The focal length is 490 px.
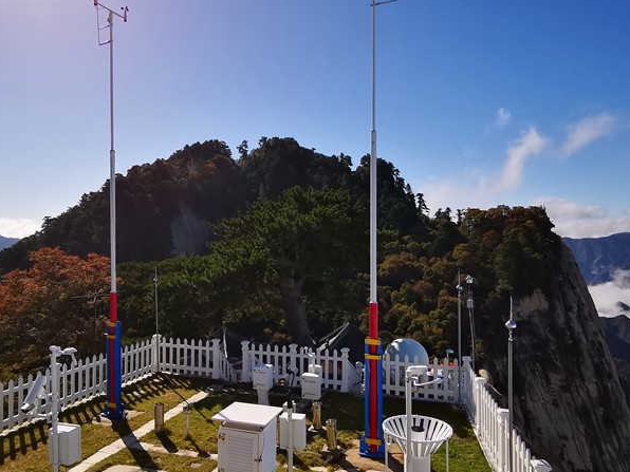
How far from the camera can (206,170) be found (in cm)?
6071

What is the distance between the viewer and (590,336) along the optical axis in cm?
3989

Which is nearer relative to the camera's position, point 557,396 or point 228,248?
point 228,248

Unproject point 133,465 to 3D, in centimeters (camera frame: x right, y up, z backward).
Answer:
(-304, -384, -796)

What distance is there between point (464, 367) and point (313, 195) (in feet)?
38.6

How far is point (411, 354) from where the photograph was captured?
40.8 ft

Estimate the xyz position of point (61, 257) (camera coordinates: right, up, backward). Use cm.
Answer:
(-1230, -104, -2304)

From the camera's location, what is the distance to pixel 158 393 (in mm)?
12141

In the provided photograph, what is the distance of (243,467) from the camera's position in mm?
4925

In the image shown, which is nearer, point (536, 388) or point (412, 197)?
point (536, 388)

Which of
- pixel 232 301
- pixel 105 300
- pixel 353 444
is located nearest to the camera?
pixel 353 444

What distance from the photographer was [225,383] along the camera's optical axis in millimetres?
13307

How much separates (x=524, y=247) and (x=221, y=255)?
2689cm

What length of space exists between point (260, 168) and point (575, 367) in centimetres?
4244

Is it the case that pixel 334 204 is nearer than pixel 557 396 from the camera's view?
Yes

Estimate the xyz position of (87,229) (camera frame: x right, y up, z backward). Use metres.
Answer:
(-21.29, 0.56, -44.46)

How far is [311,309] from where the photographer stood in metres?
29.3

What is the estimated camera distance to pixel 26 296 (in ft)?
69.3

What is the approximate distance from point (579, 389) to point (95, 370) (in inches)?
1345

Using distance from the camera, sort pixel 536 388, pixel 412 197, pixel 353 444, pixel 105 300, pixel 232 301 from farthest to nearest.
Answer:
pixel 412 197 → pixel 536 388 → pixel 105 300 → pixel 232 301 → pixel 353 444

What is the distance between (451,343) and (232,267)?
1750 centimetres

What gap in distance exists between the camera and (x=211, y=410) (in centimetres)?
1112

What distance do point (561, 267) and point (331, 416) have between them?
34.7 m
